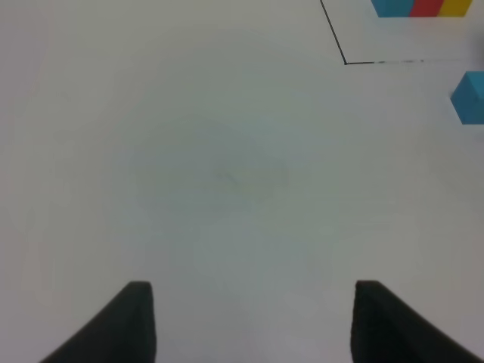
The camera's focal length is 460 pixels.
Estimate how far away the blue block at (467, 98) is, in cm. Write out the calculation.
Actual span ≈ 5.5 cm
Edge pixels: (467, 72), (467, 123)
Span in the image = 123 - 72 = 51 px
Depth = focal length × actual span / span in the image = 460 × 5.5 / 51 = 49.6 cm
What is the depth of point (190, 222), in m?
0.405
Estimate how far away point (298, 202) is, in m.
0.427
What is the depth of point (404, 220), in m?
0.425
